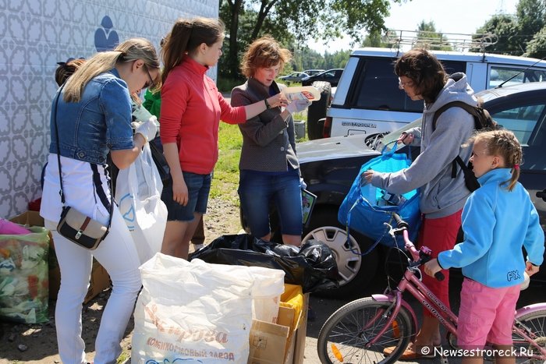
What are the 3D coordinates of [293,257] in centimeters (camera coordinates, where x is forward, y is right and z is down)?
(313, 12, 42)

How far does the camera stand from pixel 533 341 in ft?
10.3

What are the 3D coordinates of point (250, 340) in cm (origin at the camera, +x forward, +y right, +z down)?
(258, -10, 73)

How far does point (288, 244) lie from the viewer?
3869mm

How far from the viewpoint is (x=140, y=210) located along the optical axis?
9.99ft

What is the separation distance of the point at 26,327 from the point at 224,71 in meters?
31.9

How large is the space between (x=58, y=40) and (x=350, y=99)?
11.7ft

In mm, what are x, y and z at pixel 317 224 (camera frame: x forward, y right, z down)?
(4406, 352, 330)

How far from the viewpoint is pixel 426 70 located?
329 cm

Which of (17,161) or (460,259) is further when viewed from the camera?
(17,161)

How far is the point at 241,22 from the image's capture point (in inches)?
1540

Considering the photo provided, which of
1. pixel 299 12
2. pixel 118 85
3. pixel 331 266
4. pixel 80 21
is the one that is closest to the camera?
pixel 118 85

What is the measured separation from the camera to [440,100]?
3.25 meters

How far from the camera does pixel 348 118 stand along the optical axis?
6.95 metres

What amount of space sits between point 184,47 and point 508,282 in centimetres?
223

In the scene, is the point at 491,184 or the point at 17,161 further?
the point at 17,161

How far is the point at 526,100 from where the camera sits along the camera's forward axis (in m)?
4.20

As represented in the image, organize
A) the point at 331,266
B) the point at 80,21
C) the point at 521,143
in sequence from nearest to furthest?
the point at 331,266
the point at 521,143
the point at 80,21

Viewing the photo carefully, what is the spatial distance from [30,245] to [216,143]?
144cm

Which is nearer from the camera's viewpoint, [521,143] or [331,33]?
[521,143]

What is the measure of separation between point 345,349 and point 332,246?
1.09 meters

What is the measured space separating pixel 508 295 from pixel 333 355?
43.1 inches

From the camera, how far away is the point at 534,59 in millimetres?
7332
